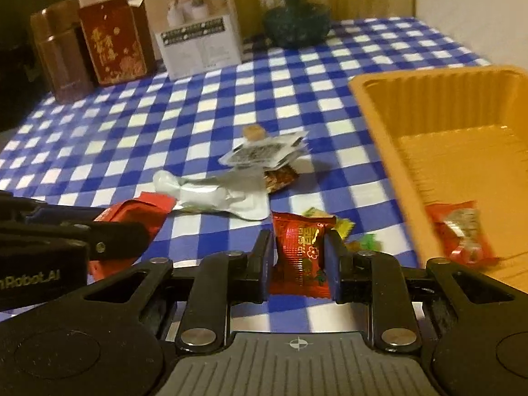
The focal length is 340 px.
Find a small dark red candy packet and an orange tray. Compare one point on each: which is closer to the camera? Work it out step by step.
Small dark red candy packet: pixel (297, 272), depth ≈ 13.6 cm
Orange tray: pixel (482, 134), depth ≈ 34.7 cm
Depths: 13.6 < 34.7
Answer: small dark red candy packet
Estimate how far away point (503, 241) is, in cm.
23.5
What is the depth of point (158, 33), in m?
0.524
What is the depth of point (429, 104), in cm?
34.7
